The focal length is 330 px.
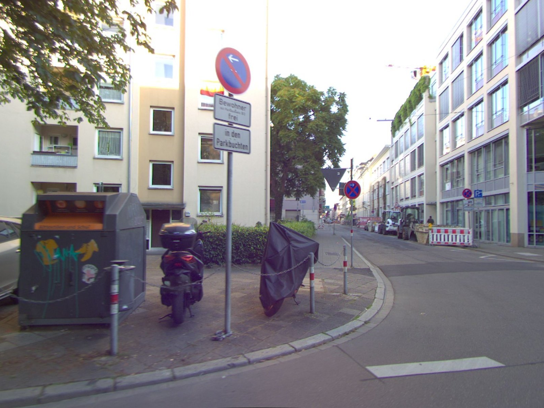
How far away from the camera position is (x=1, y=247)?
520 cm

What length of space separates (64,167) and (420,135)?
34505mm

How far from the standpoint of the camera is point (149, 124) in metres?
17.7

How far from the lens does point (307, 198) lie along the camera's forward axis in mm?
48238

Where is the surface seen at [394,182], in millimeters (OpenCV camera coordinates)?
(18388, -3187, 51255)

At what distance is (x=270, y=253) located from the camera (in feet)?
17.1

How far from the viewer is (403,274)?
919cm

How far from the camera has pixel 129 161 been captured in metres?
17.0

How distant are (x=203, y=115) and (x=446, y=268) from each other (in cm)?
900

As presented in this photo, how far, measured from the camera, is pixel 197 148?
59.0 ft

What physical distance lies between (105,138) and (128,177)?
91.2 inches

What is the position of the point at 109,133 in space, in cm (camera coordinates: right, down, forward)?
(-835, -351, 1701)

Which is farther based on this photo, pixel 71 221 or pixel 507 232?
pixel 507 232

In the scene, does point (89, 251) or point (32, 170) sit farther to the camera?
point (32, 170)

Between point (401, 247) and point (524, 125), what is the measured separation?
10.3m

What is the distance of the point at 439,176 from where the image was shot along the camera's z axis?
31950mm

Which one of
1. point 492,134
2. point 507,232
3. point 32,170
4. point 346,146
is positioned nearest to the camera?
point 32,170

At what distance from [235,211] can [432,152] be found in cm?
2680

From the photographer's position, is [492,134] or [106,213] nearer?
[106,213]

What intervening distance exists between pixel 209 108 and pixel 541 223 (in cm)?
2137

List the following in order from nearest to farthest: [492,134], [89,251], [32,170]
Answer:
[89,251] → [32,170] → [492,134]

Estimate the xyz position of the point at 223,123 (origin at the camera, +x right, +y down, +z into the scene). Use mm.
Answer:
(-622, -983, 4231)

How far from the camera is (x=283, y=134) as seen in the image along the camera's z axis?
30.5 m
